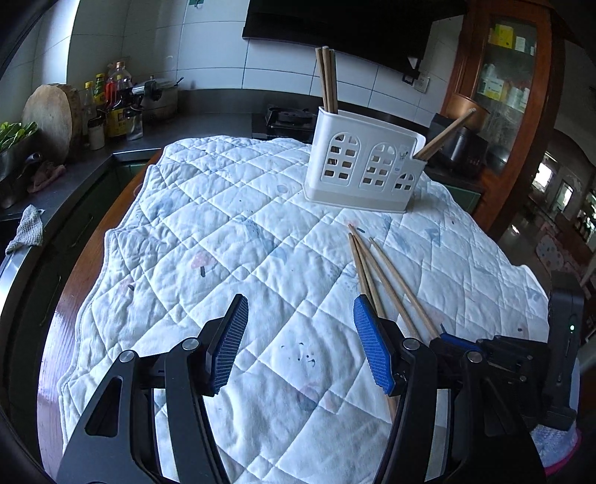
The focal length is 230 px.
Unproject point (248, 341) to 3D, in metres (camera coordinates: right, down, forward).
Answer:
(-0.044, 0.085, 0.178)

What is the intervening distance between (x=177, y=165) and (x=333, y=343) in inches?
15.40

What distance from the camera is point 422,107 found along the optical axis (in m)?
1.077

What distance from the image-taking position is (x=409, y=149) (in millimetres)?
307

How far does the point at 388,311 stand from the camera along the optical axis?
0.736 feet

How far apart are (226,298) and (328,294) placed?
102 millimetres

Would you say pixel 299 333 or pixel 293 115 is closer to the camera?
pixel 299 333

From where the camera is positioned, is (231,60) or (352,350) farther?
(231,60)

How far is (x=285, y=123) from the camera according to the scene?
0.780 m

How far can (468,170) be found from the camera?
0.870 m

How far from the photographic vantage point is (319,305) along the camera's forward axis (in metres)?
0.219

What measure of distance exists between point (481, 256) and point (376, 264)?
263mm

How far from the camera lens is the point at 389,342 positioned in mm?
76

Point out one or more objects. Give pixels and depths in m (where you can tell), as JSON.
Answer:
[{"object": "quilted cloth", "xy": [208, 238], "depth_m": 0.262}, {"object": "white holder", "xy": [357, 163], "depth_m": 0.321}, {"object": "bottles", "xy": [115, 102]}, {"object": "loose chopsticks", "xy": [381, 277], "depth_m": 0.257}]

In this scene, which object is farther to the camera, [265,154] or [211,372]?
[265,154]

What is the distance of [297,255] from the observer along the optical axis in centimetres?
26.5

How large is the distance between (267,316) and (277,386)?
67 mm

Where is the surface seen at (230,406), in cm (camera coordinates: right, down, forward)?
(-5.2, 12.2, 13.2)
